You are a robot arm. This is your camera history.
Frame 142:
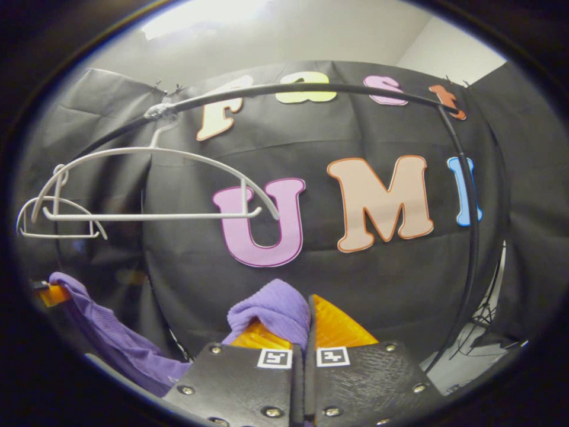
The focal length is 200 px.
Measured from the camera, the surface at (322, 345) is 7 cm away.
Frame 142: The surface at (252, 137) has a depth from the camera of 60 cm.
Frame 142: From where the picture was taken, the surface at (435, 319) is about 42 cm away.
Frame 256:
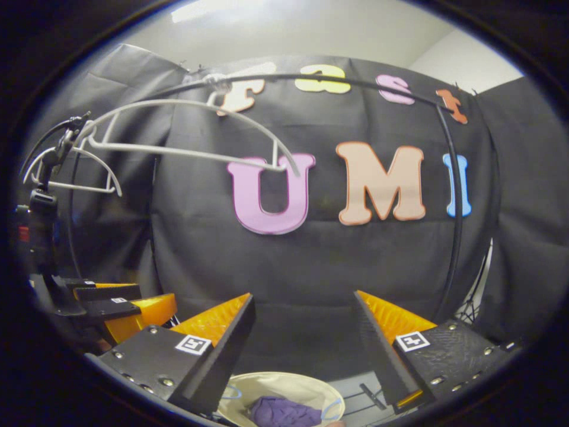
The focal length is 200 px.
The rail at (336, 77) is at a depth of 25 cm.
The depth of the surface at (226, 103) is 65 cm.
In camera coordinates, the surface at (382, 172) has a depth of 57 cm.
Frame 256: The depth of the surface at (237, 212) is 63 cm.
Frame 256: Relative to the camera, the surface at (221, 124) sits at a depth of 65 cm.
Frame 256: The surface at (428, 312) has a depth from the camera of 52 cm.
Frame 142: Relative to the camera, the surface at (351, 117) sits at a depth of 56 cm.
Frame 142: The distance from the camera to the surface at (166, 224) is 57 cm.
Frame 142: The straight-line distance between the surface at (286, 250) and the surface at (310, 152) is 35 cm.
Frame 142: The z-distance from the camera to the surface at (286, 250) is 55 cm.
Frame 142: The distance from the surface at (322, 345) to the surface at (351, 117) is 71 cm.
